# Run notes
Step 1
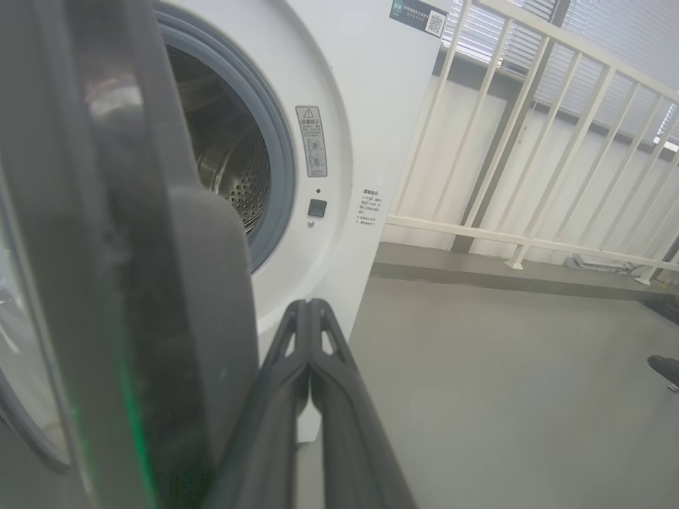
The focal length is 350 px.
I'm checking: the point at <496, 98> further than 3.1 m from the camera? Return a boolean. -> false
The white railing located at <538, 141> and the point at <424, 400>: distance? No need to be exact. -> 1.1 m
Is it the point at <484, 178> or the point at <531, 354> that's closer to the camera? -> the point at <531, 354>
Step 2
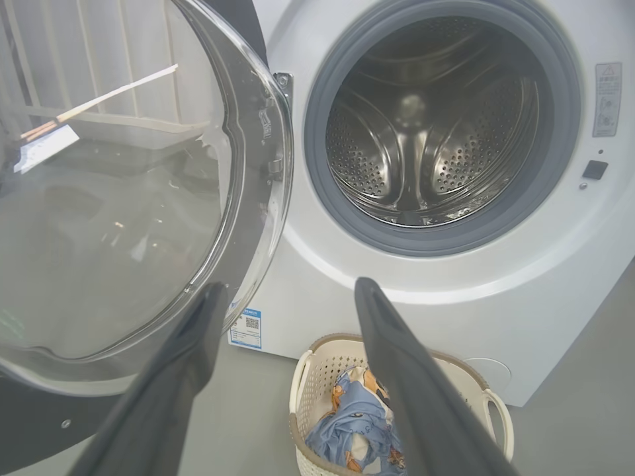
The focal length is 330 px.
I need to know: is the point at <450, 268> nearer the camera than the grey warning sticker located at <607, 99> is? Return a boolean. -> false
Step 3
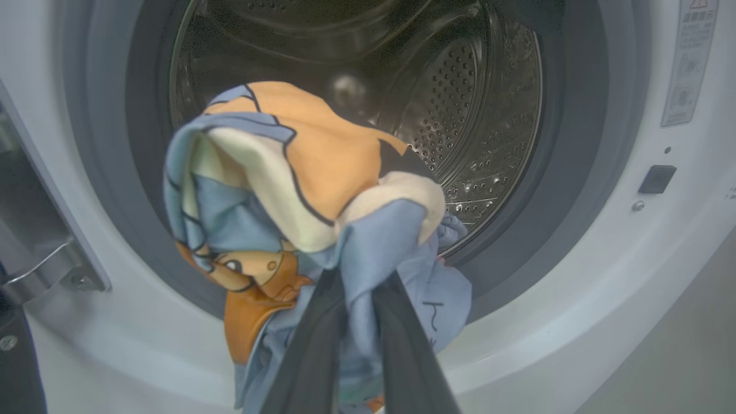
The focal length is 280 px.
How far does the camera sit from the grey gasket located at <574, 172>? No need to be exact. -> 0.2 m
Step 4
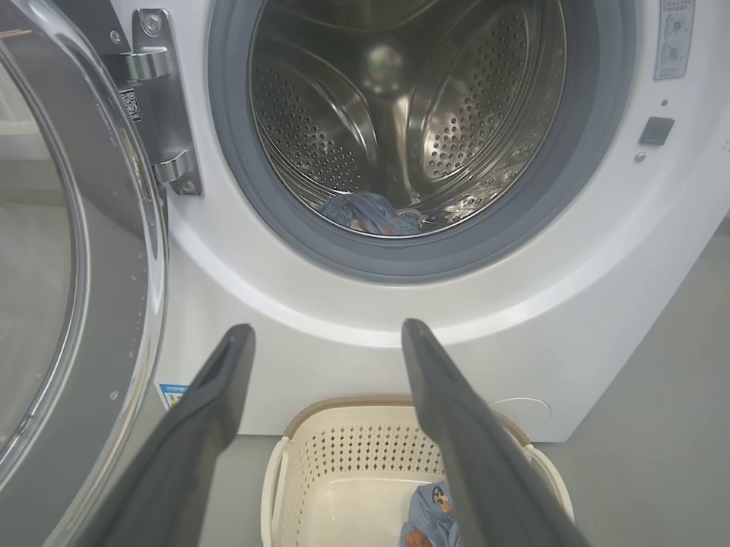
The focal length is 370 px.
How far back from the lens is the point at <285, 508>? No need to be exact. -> 0.4 m
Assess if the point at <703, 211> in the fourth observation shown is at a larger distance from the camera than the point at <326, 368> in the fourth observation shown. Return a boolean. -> false
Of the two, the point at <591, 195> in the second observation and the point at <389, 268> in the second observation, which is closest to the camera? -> the point at <591, 195> in the second observation
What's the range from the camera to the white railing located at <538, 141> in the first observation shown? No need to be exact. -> 1.4 m
